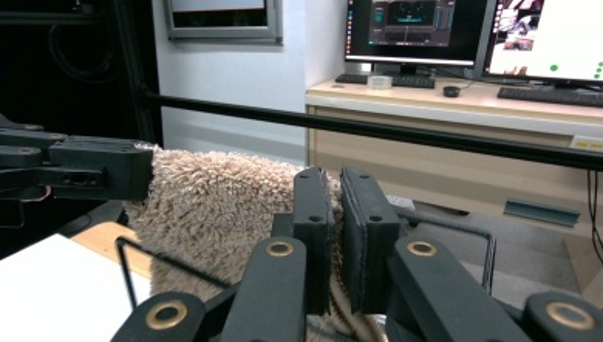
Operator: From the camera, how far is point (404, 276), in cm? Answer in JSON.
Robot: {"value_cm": 6.5}
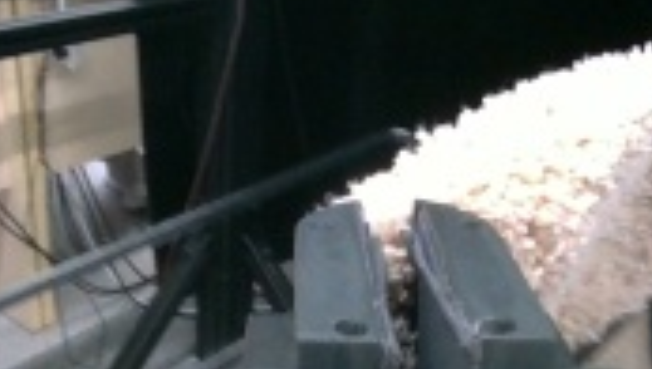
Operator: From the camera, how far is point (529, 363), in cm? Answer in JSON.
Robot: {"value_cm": 7.9}
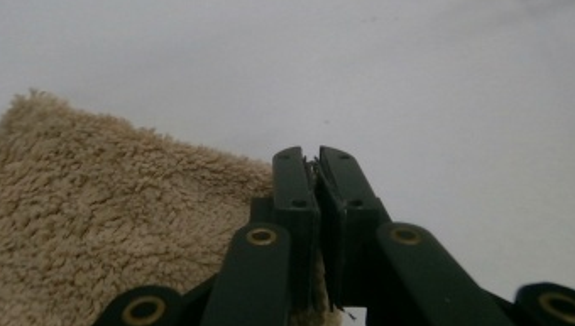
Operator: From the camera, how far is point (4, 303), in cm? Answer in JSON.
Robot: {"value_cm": 9.1}
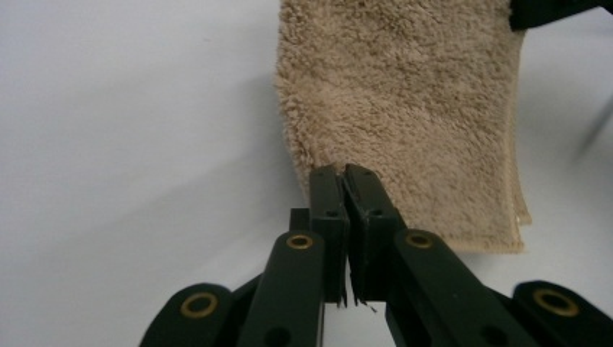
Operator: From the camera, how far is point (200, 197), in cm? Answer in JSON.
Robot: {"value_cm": 13.9}
